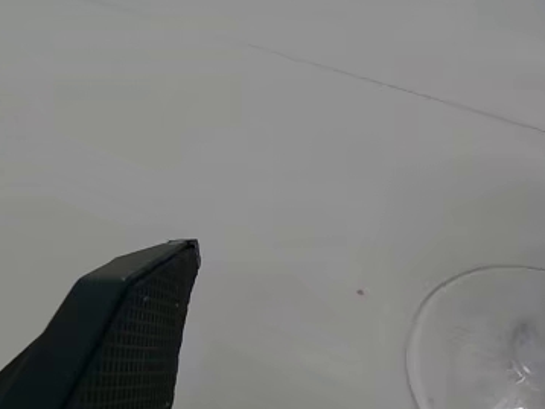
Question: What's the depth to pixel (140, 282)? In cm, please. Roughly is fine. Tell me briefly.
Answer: Maybe 8 cm.

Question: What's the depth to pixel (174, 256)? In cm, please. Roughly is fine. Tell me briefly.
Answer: Maybe 9 cm.

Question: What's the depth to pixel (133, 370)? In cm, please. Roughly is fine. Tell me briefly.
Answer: Maybe 7 cm.

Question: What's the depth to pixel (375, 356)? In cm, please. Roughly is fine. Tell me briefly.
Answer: Maybe 18 cm.

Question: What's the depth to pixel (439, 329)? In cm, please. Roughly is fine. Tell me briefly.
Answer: Maybe 19 cm.

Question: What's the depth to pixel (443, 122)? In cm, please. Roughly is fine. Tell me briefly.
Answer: Maybe 26 cm.

